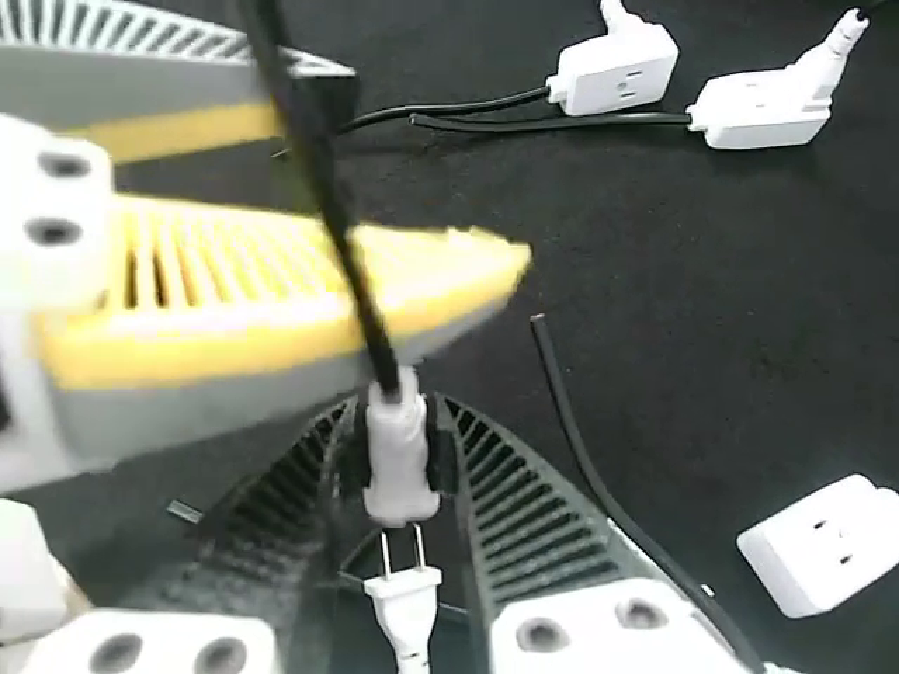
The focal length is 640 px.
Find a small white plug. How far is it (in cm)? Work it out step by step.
Pixel: (398, 497)
Endpoints: (368, 452), (426, 444)
Apparent span = √((426 − 368)² + (452 − 444)²) = 59 px
True span ≈ 1.1 cm
Distance from the camera = focal length × true span / apparent span = 640 × 1.1 / 59 = 11.9 cm
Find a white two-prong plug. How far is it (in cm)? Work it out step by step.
Pixel: (403, 596)
Endpoints: (367, 593), (438, 603)
Apparent span = √((438 − 367)² + (603 − 593)²) = 72 px
True span ≈ 2.4 cm
Distance from the camera = focal length × true span / apparent span = 640 × 2.4 / 72 = 21.3 cm
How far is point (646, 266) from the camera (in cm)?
27.3
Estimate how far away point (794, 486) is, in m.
0.23
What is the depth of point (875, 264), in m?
0.27
